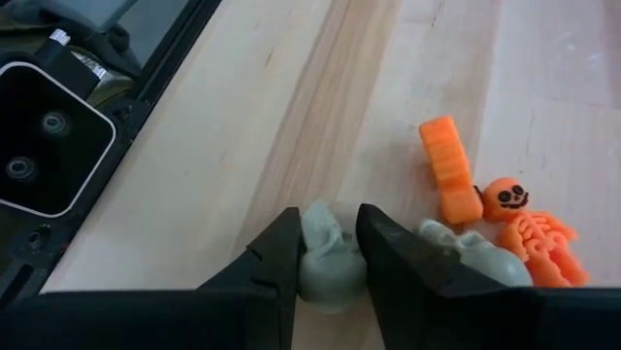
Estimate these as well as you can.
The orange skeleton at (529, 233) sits 4 in from the camera.
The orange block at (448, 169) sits 4 in from the camera.
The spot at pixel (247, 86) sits 6 in from the camera.
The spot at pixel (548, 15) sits 5 in from the camera.
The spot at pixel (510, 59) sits 5 in from the camera.
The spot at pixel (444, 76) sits 5 in from the camera.
